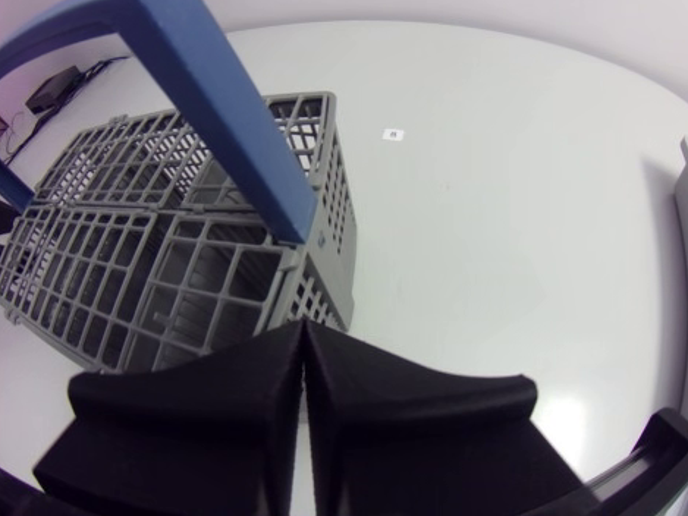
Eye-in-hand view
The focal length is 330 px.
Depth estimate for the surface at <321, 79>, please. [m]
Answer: I'd say 0.351 m.
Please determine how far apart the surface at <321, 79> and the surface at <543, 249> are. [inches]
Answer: ~11.7 in
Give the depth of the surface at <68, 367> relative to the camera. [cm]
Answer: 22.6 cm or so.
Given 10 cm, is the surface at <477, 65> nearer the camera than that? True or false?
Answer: False
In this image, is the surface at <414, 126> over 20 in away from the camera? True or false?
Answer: False
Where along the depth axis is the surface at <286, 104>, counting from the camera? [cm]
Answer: Its depth is about 14.8 cm.
